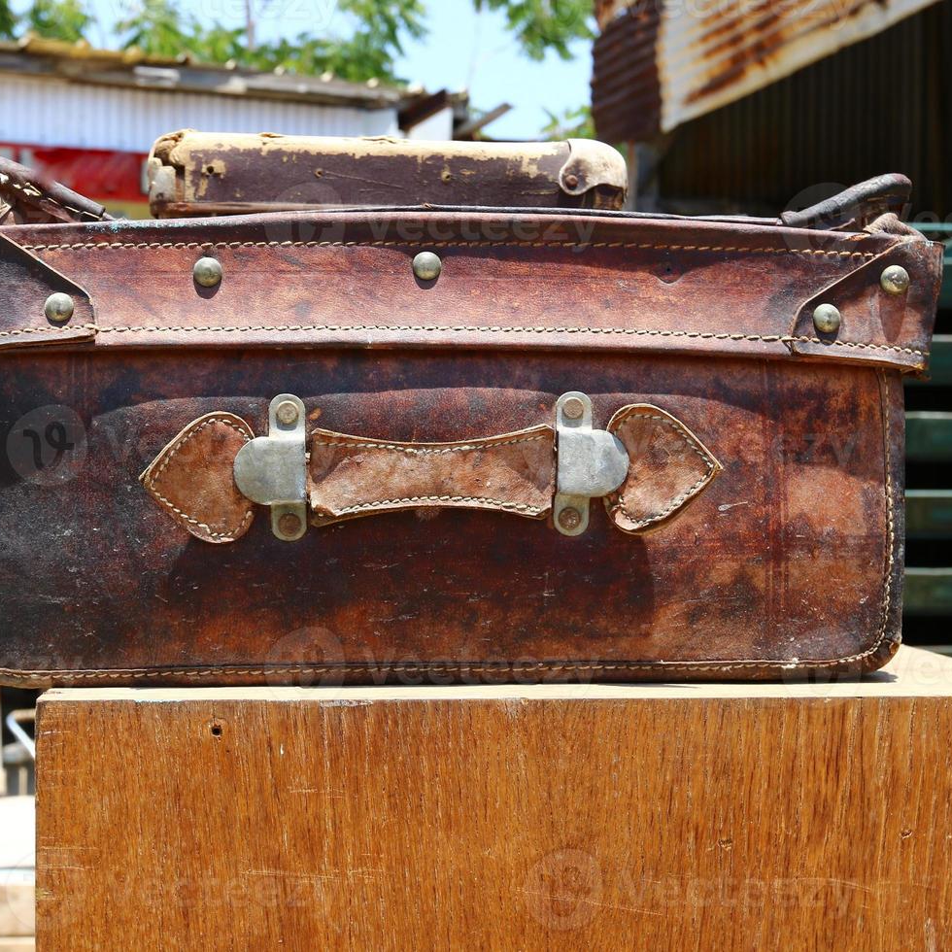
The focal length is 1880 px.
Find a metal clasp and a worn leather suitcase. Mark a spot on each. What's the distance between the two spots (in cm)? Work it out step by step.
Metal clasp: at (278, 467), depth ≈ 85.8 cm
Worn leather suitcase: at (424, 437), depth ≈ 87.2 cm
Gap in the image plane ≈ 6.8 cm
Depth gap = 87.2 − 85.8 = 1.4 cm
Total distance = √(gap in the image plane² + depth gap²) = √(6.8² + 1.4²) = 6.9 cm
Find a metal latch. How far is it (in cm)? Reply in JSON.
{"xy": [582, 462], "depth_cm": 86.6}
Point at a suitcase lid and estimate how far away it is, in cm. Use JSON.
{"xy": [459, 279], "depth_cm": 88.0}
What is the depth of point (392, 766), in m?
0.838
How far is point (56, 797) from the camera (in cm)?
82.8
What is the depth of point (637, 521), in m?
0.876
